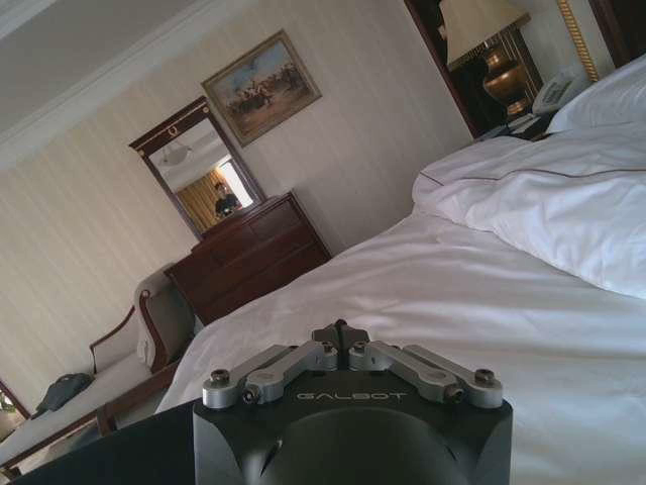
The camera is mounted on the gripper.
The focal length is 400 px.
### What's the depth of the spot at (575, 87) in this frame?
172.4 cm

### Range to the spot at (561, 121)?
145.1 cm

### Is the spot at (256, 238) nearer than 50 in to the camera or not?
Nope

